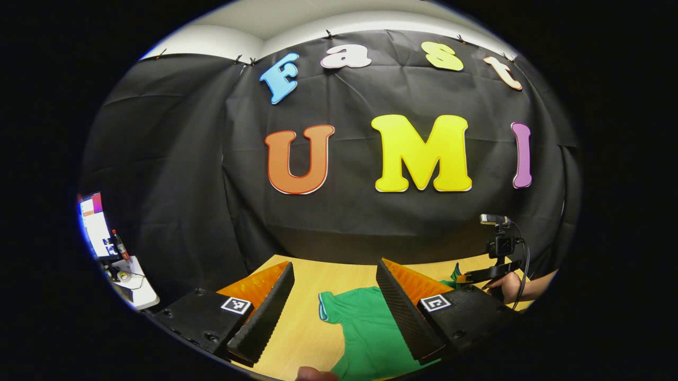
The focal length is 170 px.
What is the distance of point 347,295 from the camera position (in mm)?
443

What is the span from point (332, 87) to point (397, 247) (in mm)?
788

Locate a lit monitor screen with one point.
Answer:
(94, 222)

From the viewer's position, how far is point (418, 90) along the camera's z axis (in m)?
0.479

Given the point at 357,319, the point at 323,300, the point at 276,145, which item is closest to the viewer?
the point at 357,319

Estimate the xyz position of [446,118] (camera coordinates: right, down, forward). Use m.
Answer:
(0.390, -0.304, 0.455)

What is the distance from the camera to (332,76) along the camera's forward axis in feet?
1.935

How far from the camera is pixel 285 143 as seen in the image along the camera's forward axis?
67.0 cm

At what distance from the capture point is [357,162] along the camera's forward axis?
58.1 cm

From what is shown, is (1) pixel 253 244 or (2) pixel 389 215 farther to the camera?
(1) pixel 253 244

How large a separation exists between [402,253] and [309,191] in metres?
0.449

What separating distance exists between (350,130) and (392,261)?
1.938ft

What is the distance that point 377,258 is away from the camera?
601mm

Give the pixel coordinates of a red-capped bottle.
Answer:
(119, 244)

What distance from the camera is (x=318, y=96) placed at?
0.620 metres

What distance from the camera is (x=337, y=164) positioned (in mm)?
604

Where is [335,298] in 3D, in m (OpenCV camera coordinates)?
(-0.005, 0.371, 0.429)

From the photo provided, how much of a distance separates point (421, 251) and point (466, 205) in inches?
10.20

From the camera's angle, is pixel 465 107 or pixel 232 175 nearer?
pixel 465 107
